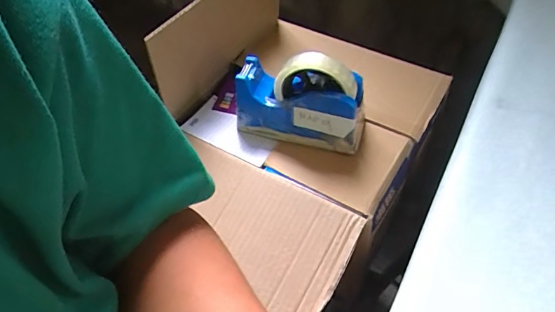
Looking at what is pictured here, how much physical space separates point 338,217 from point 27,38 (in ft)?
1.238

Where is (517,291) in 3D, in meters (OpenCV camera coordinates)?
(0.165, 0.093, 0.286)

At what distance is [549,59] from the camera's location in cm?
40.8

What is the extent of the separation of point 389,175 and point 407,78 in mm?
218

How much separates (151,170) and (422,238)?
0.698 feet

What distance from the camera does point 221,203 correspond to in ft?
1.670

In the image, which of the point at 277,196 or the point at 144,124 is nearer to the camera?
the point at 144,124

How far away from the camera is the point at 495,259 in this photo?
0.993 feet

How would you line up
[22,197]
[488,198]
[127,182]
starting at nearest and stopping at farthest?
1. [22,197]
2. [127,182]
3. [488,198]

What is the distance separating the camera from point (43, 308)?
0.185m

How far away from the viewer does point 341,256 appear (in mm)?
449

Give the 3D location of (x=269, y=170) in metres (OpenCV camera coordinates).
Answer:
(-0.010, 0.018, 0.523)

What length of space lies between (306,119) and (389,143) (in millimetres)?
115

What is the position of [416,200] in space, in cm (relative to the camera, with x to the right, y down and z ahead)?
(23.4, 7.5, 69.9)

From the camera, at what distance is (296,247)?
469 mm

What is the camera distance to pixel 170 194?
26.8cm

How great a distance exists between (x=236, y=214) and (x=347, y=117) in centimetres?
17.6

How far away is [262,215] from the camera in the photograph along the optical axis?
49.5 cm

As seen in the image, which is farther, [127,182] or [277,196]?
[277,196]

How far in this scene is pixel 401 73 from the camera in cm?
64.8

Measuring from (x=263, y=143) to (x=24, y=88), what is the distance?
1.366 ft

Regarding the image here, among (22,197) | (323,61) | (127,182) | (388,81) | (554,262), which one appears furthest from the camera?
(388,81)

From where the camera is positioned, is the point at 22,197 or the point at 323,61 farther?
the point at 323,61
